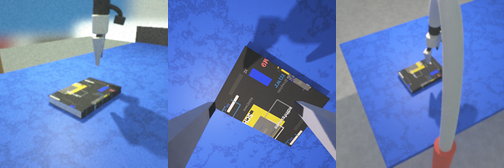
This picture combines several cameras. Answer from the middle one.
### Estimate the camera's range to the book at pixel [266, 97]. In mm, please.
222 mm

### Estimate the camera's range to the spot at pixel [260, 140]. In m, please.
0.28 m

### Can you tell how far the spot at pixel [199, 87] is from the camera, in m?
0.24 m

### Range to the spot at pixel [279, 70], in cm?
21 cm

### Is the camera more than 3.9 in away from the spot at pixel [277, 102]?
yes

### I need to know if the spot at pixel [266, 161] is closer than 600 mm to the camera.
yes

